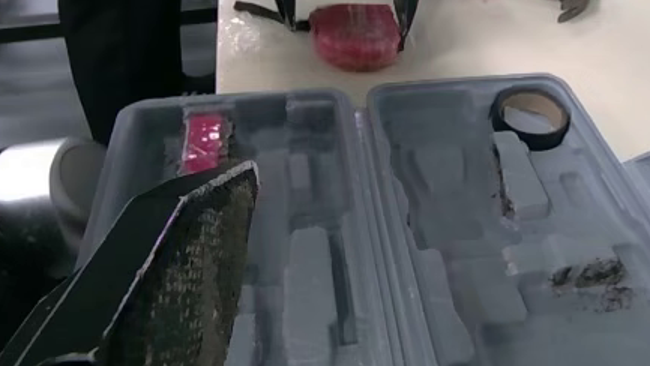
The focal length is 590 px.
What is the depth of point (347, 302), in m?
0.239
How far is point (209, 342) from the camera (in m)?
0.076
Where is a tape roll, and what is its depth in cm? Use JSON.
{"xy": [521, 110], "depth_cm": 33.1}
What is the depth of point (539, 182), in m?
0.287
